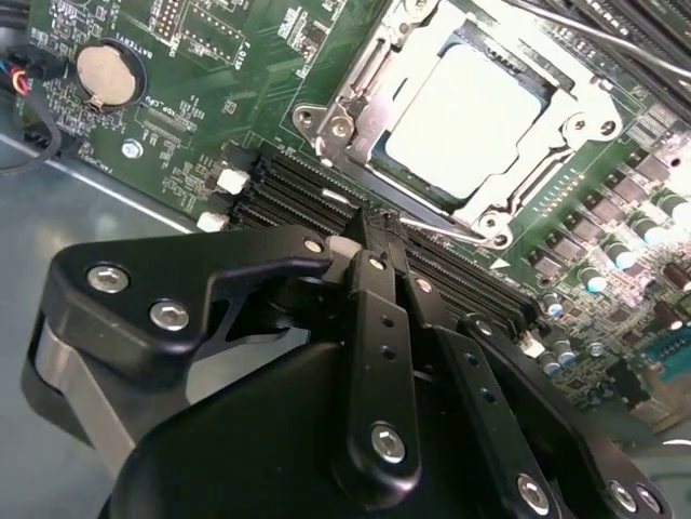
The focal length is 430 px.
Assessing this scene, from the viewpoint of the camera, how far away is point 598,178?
16.3cm

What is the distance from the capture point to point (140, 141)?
0.540ft

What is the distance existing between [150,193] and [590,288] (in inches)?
7.42

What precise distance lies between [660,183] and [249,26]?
6.36 inches

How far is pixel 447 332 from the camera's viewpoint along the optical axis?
10.0 centimetres

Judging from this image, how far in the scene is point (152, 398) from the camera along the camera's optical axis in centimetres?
6.7

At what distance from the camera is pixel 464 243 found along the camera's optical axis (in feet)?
0.595

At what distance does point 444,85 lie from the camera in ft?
0.462

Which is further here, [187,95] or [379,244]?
[187,95]

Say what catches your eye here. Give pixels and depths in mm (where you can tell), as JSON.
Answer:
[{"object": "thin wire locking lever", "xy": [443, 229]}, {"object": "cpu cover", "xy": [378, 103], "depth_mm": 146}]

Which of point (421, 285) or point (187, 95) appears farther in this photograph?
point (187, 95)

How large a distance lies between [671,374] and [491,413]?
0.181 metres

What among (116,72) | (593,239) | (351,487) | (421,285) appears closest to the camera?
(351,487)

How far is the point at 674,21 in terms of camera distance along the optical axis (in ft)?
0.438

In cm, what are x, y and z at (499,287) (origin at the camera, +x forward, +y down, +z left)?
(19.2, 1.3, -7.0)

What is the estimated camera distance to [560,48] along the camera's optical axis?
0.139m

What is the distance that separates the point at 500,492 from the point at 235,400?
42 millimetres

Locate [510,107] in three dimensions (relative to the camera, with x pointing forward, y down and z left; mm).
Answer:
(144, -50, -56)
